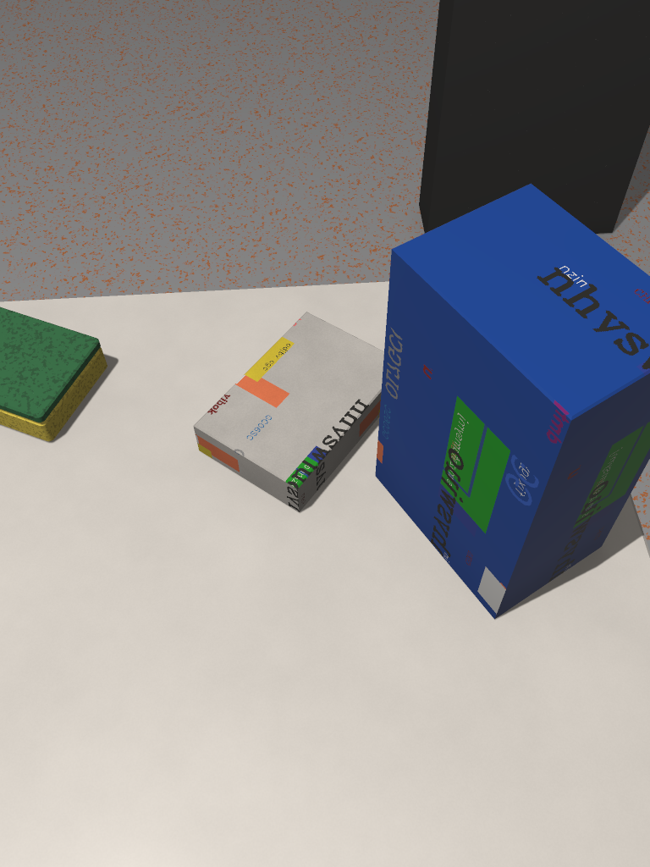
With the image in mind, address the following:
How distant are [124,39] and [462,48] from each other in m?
1.153

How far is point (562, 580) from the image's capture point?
398 millimetres

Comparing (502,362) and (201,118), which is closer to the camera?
(502,362)

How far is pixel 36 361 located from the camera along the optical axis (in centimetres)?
45.0

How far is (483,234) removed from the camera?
1.019ft

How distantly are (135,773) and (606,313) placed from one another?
0.860 ft

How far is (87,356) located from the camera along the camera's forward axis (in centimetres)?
45.3

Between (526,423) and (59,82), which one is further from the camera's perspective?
(59,82)

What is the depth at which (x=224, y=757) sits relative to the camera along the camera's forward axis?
35.1 cm

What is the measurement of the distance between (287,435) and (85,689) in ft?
0.498

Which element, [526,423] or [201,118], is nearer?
[526,423]

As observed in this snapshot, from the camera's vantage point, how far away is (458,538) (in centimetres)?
37.8

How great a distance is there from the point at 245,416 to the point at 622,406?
0.204 m

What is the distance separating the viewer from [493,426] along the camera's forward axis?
0.303 m

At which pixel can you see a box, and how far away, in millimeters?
(296, 411), 429 millimeters

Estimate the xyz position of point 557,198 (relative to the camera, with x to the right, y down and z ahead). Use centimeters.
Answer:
(44.8, -45.3, 159.7)

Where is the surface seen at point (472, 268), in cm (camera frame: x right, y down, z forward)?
(5.3, -5.9, 30.0)

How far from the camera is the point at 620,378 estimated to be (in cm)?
26.9
